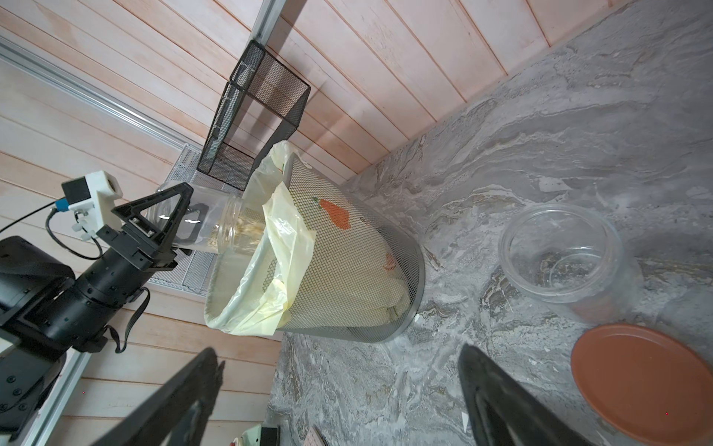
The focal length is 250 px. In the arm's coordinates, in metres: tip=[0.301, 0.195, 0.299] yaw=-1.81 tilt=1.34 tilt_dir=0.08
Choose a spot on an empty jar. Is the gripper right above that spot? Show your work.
Empty jar: at (559, 255)
Going straight down, the gripper lands at: (595, 417)
Offset right in the image ≈ 0.043 m, after correcting for the viewing angle (in raw pixels, the point is left of the landing spot)
Offset up in the image ≈ 0.137 m
Image right, in the arm's axes = (cos(yaw), sin(yaw)) = (cos(-1.81), sin(-1.81)) = (-0.237, -0.972)
Image up, in the arm's axes = (-sin(yaw), cos(yaw)) = (0.972, -0.237)
Move = offset right × image right + offset up × image up = 0.043 × (-0.237, -0.972) + 0.137 × (0.972, -0.237) = (0.123, -0.074) m
Goal = tip + move = (0.301, 0.195) + (0.123, -0.074) = (0.424, 0.121) m
Distance to move = √(0.123² + (-0.074)²) = 0.144 m
Lined up (within 0.02 m)? 0.144 ≥ 0.02, so no
